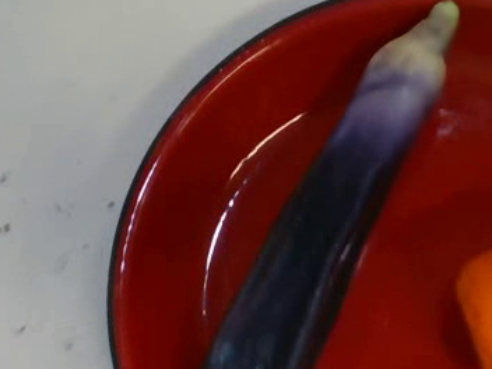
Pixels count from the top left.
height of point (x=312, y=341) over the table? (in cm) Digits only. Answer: 3.1
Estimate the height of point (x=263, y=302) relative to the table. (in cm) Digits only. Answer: 4.3
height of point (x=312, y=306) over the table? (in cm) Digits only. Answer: 3.7
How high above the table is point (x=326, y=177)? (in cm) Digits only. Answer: 3.4
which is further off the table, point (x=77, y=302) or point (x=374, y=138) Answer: point (x=374, y=138)
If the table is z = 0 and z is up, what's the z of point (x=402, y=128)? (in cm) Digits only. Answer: 3.1
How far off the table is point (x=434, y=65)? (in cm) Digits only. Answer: 3.3
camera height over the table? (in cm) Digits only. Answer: 35.8
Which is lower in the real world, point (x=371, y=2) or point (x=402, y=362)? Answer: point (x=402, y=362)
